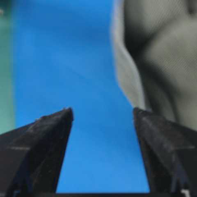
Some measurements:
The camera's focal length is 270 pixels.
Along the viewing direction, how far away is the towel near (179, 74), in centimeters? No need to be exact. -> 26 cm
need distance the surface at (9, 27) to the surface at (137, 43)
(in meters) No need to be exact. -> 0.16 m
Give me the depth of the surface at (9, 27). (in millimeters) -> 331 mm
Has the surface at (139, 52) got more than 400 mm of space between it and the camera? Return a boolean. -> False
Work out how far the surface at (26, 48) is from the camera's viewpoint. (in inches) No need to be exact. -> 13 in
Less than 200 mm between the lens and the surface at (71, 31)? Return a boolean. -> False
